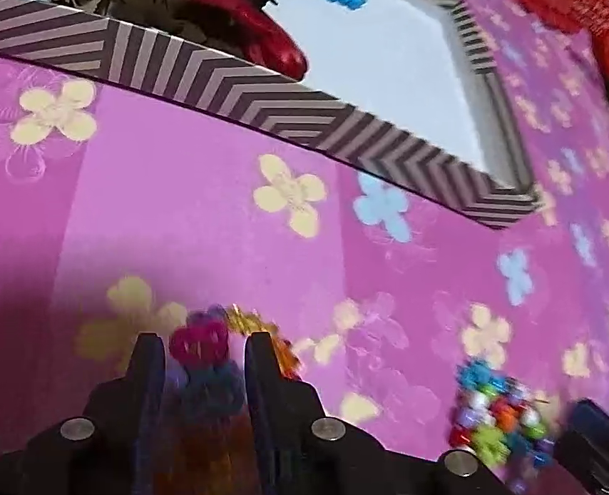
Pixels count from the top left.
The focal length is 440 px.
the spot at pixel (430, 317) → the spot at pixel (39, 262) length (cm): 17.6
the spot at pixel (376, 84) depth estimate (cm): 26.7
distance camera to the spot at pixel (540, 441) (cm): 20.6
depth to the spot at pixel (461, 140) (cm): 29.3
depth reading for the spot at pixel (526, 90) (cm): 42.6
